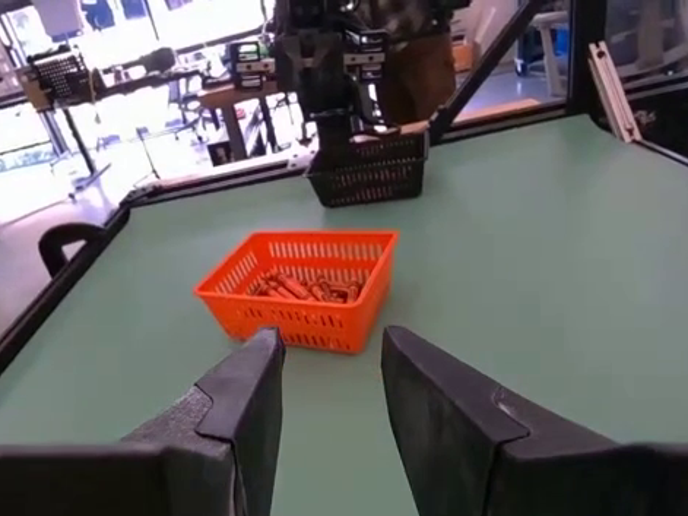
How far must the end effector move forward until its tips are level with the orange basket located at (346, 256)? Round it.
32 centimetres
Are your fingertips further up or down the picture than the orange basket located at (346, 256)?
down
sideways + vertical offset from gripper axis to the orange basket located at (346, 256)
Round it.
right: 4 centimetres / down: 9 centimetres
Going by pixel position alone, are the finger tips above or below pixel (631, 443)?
above
